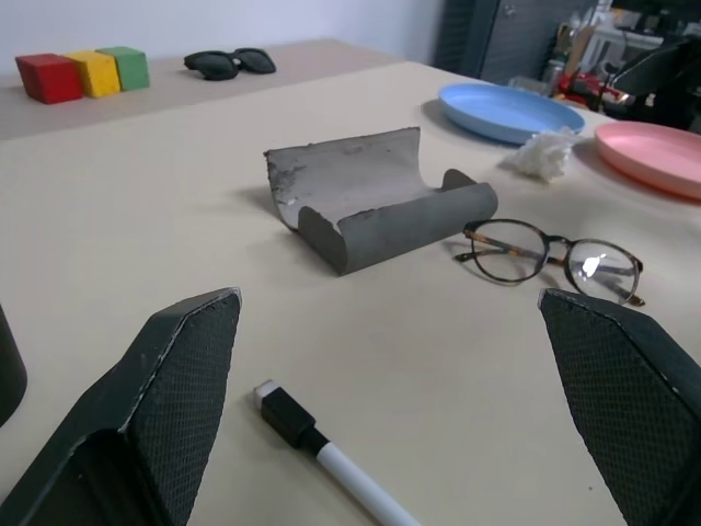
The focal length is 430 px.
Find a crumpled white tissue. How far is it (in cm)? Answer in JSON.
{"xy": [542, 157], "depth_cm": 42.9}
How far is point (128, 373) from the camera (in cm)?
6.3
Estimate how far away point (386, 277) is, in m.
0.281
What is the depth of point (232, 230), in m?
0.305
